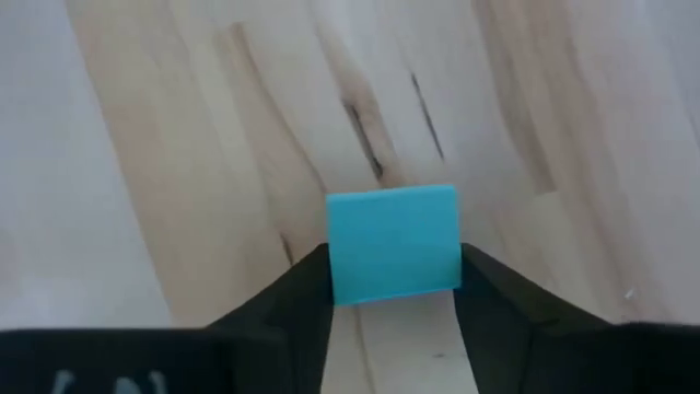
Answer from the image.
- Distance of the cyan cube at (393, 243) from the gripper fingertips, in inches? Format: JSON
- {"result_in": 0.8}
